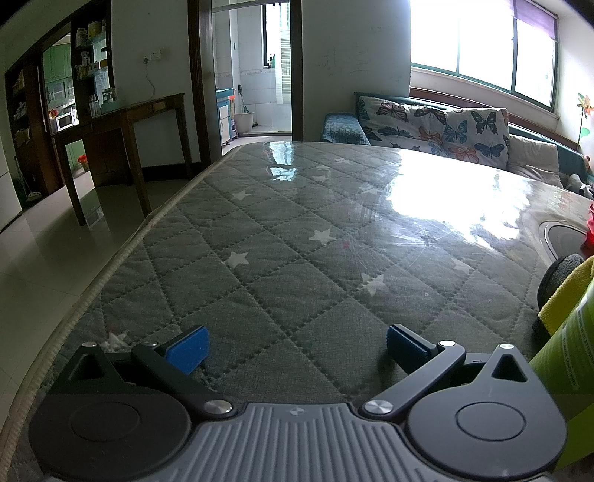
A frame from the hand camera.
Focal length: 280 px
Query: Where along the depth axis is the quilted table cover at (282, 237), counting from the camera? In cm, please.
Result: 23.3 cm.
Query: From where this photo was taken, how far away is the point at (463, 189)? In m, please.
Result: 0.333 m.
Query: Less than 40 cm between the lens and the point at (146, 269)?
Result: Yep.
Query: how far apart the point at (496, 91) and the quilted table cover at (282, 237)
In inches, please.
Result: 115.9 in.
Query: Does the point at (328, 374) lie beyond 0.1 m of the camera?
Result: Yep.
